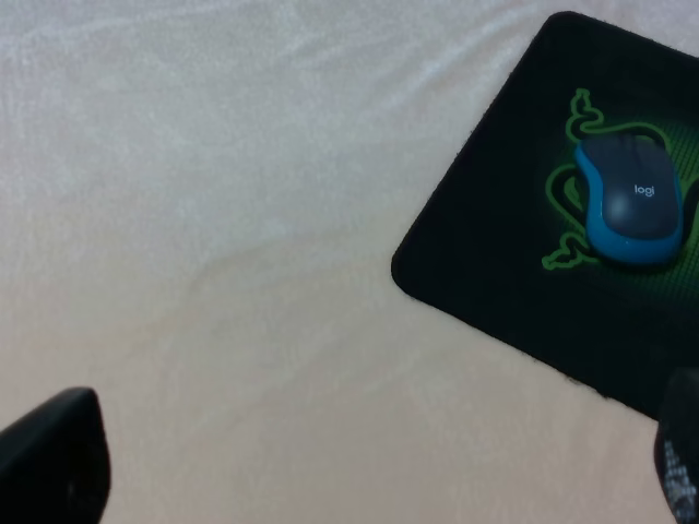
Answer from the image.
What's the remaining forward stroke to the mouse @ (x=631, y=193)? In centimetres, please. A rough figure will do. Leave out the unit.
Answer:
26
